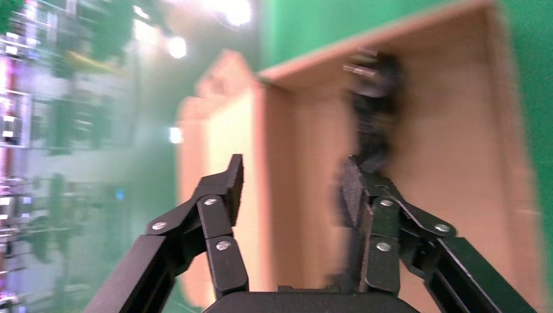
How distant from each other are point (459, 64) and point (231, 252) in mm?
226

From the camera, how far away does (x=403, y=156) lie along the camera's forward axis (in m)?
0.243

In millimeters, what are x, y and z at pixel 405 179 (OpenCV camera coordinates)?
(109, 17, 242)

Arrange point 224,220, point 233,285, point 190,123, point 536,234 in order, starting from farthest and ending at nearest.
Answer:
point 190,123 > point 536,234 > point 224,220 > point 233,285

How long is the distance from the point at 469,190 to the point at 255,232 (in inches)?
8.74

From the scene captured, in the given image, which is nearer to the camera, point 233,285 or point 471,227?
point 233,285

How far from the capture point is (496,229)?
0.659ft

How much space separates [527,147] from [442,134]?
0.173 ft

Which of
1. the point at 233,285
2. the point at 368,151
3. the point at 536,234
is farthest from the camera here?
the point at 368,151

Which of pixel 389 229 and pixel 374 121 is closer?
pixel 389 229

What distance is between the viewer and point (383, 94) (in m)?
0.233

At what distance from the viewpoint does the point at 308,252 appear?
0.990 ft

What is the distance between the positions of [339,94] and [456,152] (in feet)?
0.378

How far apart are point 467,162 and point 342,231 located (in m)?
0.123

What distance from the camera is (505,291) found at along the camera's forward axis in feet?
0.262

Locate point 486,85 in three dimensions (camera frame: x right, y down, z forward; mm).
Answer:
(154, -55, 207)

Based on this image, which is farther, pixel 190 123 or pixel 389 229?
pixel 190 123

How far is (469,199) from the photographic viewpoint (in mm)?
212

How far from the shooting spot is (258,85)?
293 millimetres

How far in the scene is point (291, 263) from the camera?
291 mm

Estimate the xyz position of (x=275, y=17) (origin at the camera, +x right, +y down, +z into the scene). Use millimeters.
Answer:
(-2, -170, 336)

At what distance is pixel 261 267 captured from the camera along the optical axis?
33.2cm

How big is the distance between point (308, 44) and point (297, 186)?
0.507 ft
